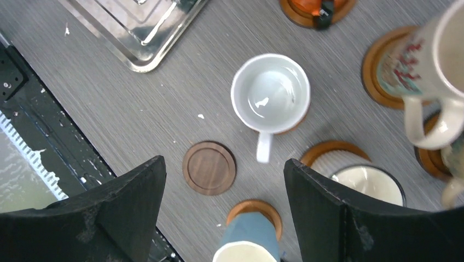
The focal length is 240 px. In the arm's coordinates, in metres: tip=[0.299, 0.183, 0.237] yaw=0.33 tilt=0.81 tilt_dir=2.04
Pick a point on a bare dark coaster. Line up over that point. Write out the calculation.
Bare dark coaster: at (429, 156)
Spot straight below the gripper: (248, 135)
Offset right in the image ≈ 0.249 m
Offset up in the image ≈ -0.026 m
Image right, in the arm's axes = (cos(yaw), sin(yaw)) = (cos(0.33), sin(0.33)) = (0.946, 0.324)
Image up, in the arm's axes = (-sin(yaw), cos(yaw)) = (-0.324, 0.946)
Move = offset right × image right + offset up × image up = 0.249 × (0.946, 0.324) + (-0.026) × (-0.324, 0.946) = (0.244, 0.056) m
New position = tip + move = (0.299, 0.183) + (0.244, 0.056) = (0.543, 0.239) m
Distance to move = √(0.244² + 0.056²) = 0.250 m
Already lined up (within 0.02 m)? 0.250 ≥ 0.02, so no
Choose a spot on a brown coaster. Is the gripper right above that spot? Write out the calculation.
Brown coaster: at (208, 164)
Spot straight below the gripper: (248, 135)
Offset right in the image ≈ -0.064 m
Offset up in the image ≈ -0.047 m
Image right, in the arm's axes = (cos(yaw), sin(yaw)) = (cos(0.33), sin(0.33)) = (0.946, 0.324)
Image up, in the arm's axes = (-sin(yaw), cos(yaw)) = (-0.324, 0.946)
Move = offset right × image right + offset up × image up = -0.064 × (0.946, 0.324) + (-0.047) × (-0.324, 0.946) = (-0.045, -0.065) m
New position = tip + move = (0.299, 0.183) + (-0.045, -0.065) = (0.254, 0.118) m
Distance to move = √((-0.045)² + (-0.065)²) = 0.079 m
Lined up (within 0.02 m)? 0.079 ≥ 0.02, so no
